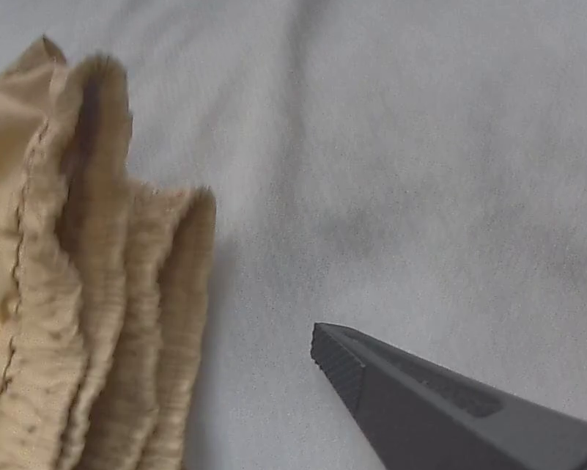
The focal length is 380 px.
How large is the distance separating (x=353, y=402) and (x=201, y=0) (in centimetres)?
19.5

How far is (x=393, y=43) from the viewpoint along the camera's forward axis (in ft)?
0.495

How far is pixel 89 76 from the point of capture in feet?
0.281

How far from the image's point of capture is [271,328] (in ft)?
0.408

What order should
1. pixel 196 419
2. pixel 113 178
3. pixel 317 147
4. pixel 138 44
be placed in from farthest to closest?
pixel 138 44, pixel 317 147, pixel 196 419, pixel 113 178

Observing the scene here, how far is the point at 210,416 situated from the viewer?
0.118 m

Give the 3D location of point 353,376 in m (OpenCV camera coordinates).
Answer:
(0.015, 0.032, 0.093)

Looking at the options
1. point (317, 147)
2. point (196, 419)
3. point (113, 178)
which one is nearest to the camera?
point (113, 178)

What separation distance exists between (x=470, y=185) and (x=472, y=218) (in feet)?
0.036

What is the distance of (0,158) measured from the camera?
4.59 inches

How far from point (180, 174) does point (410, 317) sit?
0.311ft

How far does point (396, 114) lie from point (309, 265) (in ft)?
0.204

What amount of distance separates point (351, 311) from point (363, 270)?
13mm

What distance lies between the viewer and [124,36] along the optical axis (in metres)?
0.178

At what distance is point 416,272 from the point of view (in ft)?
0.405

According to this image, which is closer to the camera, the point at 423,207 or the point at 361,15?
the point at 423,207

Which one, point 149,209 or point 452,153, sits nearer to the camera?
point 149,209

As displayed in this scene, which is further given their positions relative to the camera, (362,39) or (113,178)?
(362,39)

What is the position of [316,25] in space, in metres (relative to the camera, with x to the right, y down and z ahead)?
(0.016, -0.091, 0.160)

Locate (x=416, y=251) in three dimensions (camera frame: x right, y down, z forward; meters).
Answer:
(0.038, 0.006, 0.125)

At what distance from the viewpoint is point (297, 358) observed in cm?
12.1

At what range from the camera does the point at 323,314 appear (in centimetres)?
12.4
